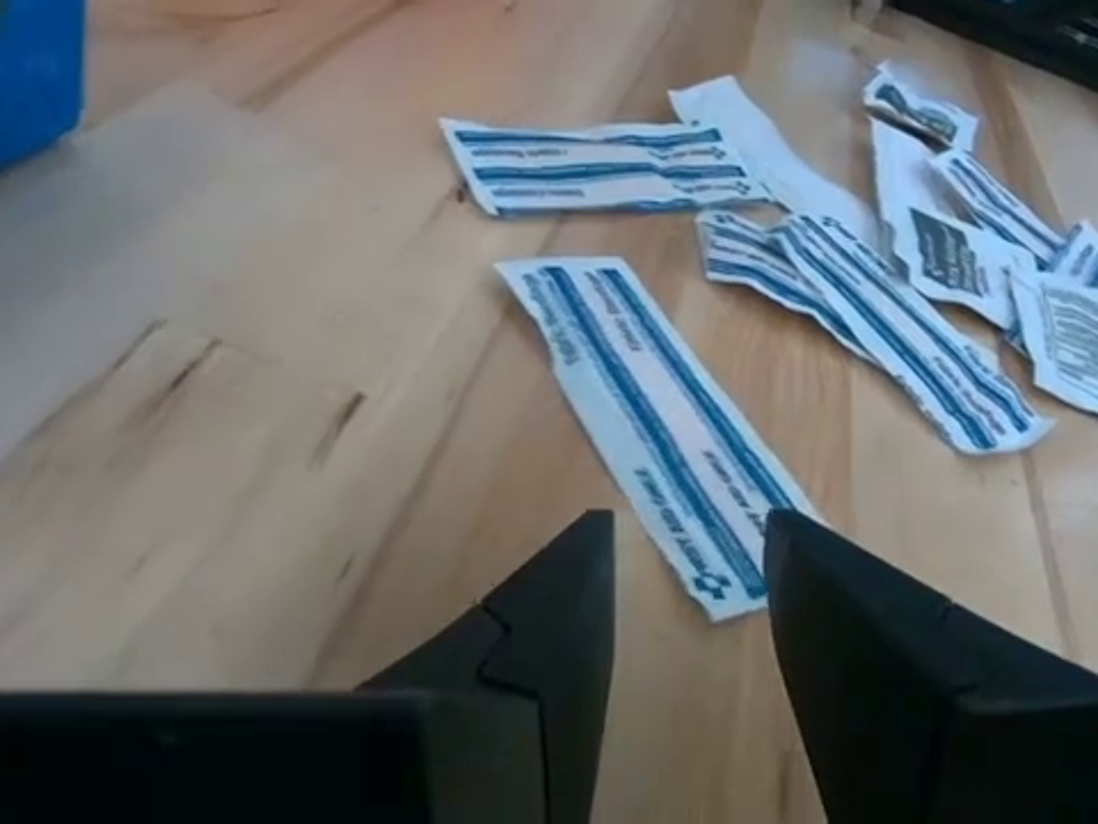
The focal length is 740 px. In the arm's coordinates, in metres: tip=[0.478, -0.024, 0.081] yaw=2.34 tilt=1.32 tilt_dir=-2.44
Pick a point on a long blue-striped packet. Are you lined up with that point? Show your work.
Long blue-striped packet: at (648, 429)
Where the gripper would land if it went straight down: (664, 614)
Gap right in the picture ~ -0.005 m
Gap up in the picture ~ 0.038 m
Picture right, in the arm's axes = (cos(yaw), sin(yaw)) = (cos(2.34), sin(2.34)) = (-0.696, 0.718)
Picture up, in the arm's axes = (-sin(yaw), cos(yaw)) = (-0.718, -0.696)
Move = gap right * picture right + gap up * picture up = -0.005 * (-0.696, 0.718) + 0.038 * (-0.718, -0.696) = (-0.024, -0.030) m
New position = tip + move = (0.478, -0.024) + (-0.024, -0.030) = (0.454, -0.054) m
Length of the move = sqrt((-0.024)**2 + (-0.030)**2) = 0.038 m
Lined up (within 0.02 m)? 0.038 >= 0.02, so no
